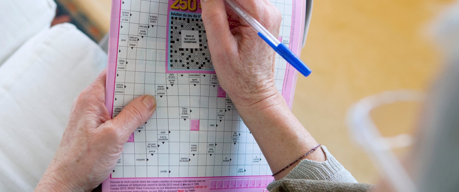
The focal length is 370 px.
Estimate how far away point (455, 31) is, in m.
0.169
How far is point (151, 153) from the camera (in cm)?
44.4
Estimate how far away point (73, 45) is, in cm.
59.7
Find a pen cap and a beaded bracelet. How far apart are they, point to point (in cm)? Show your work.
Pen cap: at (293, 59), depth: about 38.4 cm
Beaded bracelet: at (297, 160), depth: about 41.9 cm
Offset across the image: about 11.2 cm
Depth offset = 41.9 - 38.4 = 3.5 cm
Total distance = sqrt(offset across the image^2 + depth offset^2) = sqrt(11.2^2 + 3.5^2) = 11.7 cm
